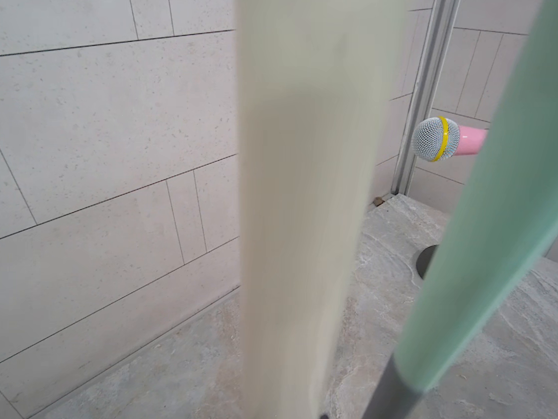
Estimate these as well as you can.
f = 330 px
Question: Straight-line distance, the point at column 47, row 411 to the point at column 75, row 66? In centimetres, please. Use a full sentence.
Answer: The distance from the point at column 47, row 411 to the point at column 75, row 66 is 34.0cm.

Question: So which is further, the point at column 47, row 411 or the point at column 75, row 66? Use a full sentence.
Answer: Between the point at column 47, row 411 and the point at column 75, row 66, the more distant from the lens is the point at column 47, row 411.

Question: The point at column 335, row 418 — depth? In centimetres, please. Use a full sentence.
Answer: The point at column 335, row 418 appears at a camera distance of 34.6cm.

